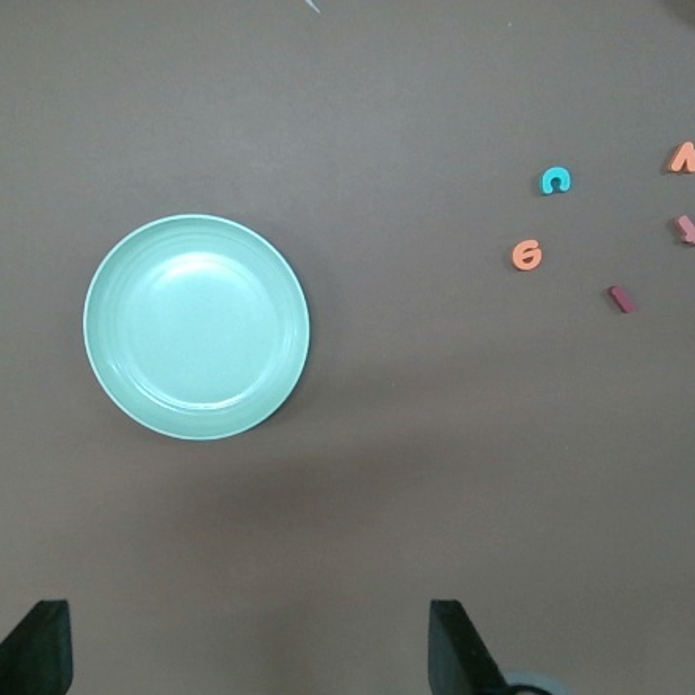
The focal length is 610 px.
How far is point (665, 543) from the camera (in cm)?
59.5
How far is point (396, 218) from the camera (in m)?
0.53
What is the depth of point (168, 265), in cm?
53.6
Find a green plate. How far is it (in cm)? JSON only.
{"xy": [196, 317], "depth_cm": 54.6}
